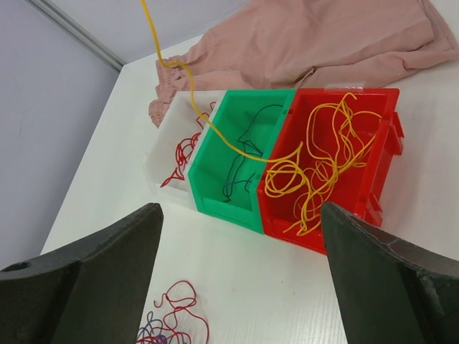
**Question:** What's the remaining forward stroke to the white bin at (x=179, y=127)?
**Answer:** 32.5 centimeters

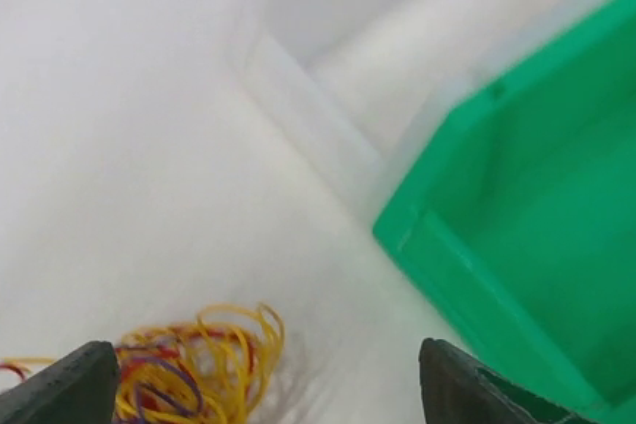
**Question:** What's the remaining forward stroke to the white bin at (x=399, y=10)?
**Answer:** 24.4 centimeters

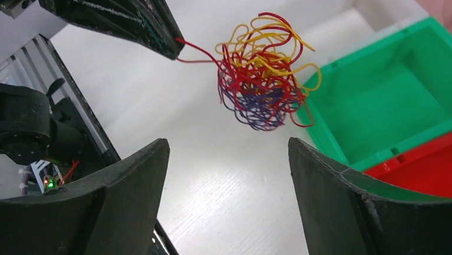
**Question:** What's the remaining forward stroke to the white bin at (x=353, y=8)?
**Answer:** 30.5 centimeters

